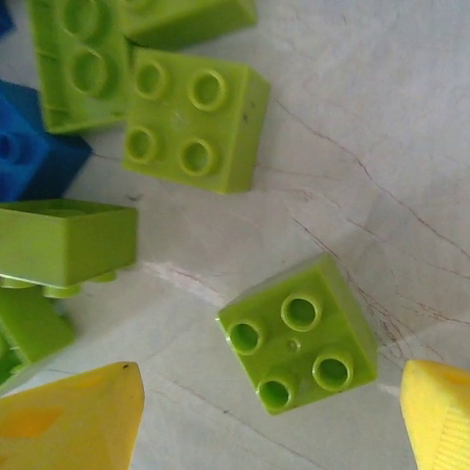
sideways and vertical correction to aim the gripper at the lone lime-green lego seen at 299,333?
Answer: 0.7 cm right / 0.9 cm up
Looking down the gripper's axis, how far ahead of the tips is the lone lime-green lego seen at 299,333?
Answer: Roughly 0.7 cm
